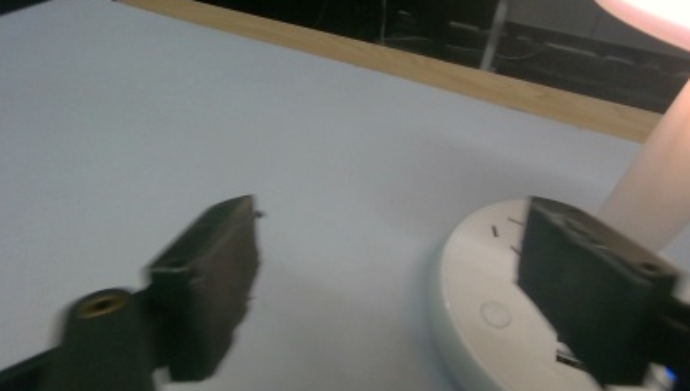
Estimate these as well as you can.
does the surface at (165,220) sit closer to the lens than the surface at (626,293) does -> no
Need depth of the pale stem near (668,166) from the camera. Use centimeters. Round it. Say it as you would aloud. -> eleven centimetres
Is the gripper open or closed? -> Open
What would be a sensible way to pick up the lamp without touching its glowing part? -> Grip it by its upright stem.
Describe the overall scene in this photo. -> Two dark gripper fingers reach over a pale, bluish-grey surface with a wood-coloured edge. On the right is a white lamp with a round base, an upright stem and a glowing, pinkish top. The area beyond the edge is dark.
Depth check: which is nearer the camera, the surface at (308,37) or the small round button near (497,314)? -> the small round button near (497,314)
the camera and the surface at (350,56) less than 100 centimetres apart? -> yes
